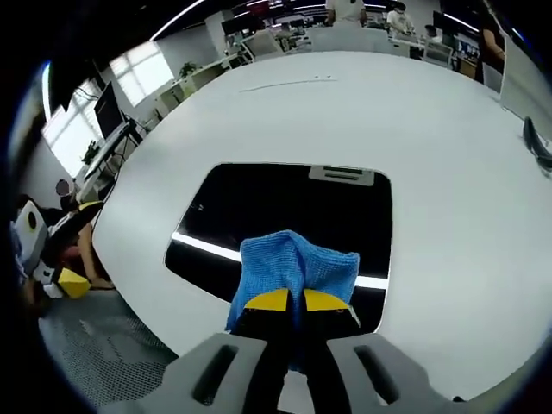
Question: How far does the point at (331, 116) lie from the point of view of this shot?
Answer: The point at (331, 116) lies at roughly 25.6 centimetres from the camera.

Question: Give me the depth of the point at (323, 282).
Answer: The depth of the point at (323, 282) is 10.6 centimetres.

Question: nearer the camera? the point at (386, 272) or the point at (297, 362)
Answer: From the camera's viewpoint, the closer of the point at (386, 272) and the point at (297, 362) is the point at (297, 362).

